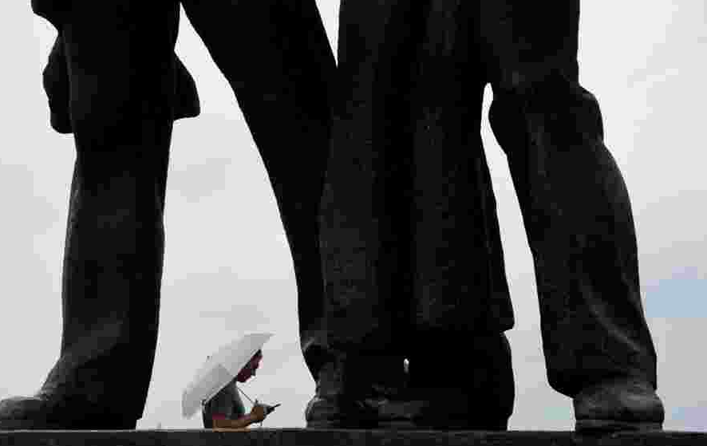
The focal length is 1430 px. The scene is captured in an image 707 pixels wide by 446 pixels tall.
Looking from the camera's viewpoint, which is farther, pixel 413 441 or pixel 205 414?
pixel 205 414

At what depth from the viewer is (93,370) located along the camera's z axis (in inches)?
196

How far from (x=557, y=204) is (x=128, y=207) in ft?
5.52

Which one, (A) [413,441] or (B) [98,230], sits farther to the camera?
(B) [98,230]

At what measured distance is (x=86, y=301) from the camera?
5.11 m

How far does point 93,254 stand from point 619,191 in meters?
1.93

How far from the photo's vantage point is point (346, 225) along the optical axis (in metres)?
4.55

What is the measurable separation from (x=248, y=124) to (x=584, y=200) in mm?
1451

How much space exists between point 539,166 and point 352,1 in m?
0.84

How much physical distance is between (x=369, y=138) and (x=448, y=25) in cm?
43

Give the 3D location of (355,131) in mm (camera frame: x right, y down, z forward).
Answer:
(6, -294, 4584)

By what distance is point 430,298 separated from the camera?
442 cm

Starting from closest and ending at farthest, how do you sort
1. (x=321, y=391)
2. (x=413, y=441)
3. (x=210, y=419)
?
(x=413, y=441), (x=321, y=391), (x=210, y=419)

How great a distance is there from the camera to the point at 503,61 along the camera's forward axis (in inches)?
170

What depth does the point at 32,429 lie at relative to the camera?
4.68 meters

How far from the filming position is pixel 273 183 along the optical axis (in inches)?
204

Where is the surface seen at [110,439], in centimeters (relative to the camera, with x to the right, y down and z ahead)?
(-72, 64, 422)

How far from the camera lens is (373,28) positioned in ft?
14.9

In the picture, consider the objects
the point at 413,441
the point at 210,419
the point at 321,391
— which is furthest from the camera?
the point at 210,419

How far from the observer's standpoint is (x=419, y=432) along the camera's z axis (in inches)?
156

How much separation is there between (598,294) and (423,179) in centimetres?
69

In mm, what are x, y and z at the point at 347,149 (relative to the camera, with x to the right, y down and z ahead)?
(-19, -236, 4595)
